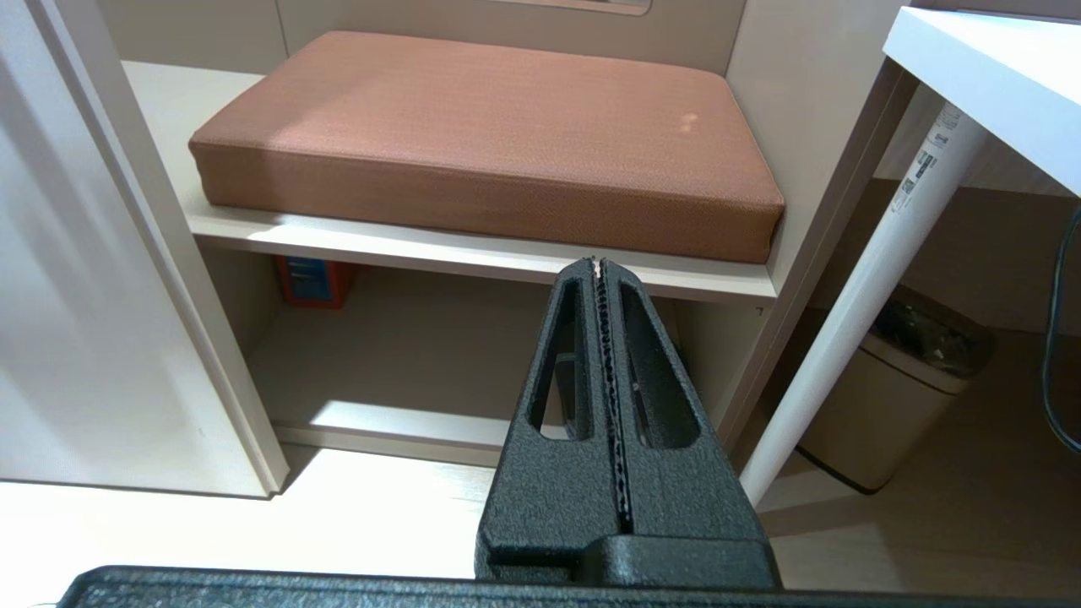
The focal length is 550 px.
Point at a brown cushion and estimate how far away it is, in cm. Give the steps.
Location: (490, 136)
Edge pixels: (220, 111), (769, 171)
Apparent span = √((769 − 220)² + (171 − 111)²) = 552 px
Actual span ≈ 67.1 cm
Depth = focal length × actual span ÷ apparent span = 550 × 67.1 ÷ 552 = 66.9 cm
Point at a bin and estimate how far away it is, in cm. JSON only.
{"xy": [896, 389], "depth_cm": 78.6}
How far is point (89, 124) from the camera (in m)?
0.448
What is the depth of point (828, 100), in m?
0.537
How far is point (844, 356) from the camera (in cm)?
56.7
